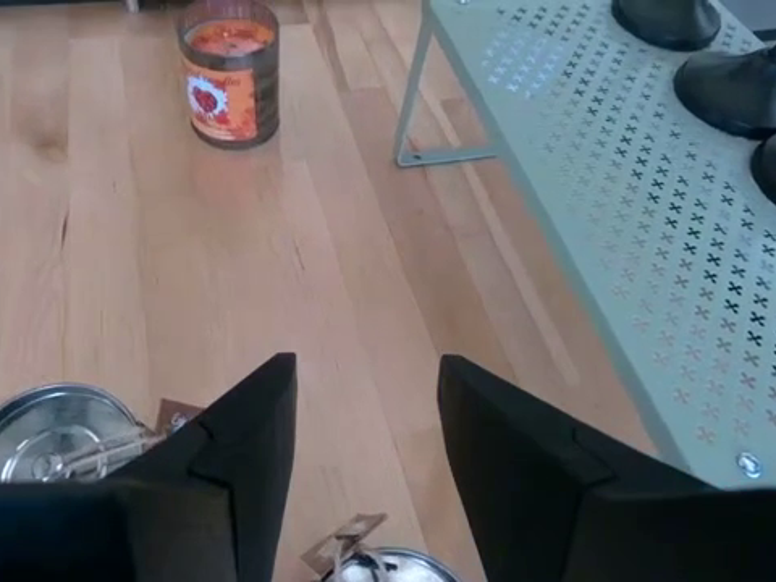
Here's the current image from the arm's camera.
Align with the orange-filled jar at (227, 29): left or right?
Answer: Left.
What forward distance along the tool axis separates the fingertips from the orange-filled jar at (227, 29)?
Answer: Roughly 34 cm.
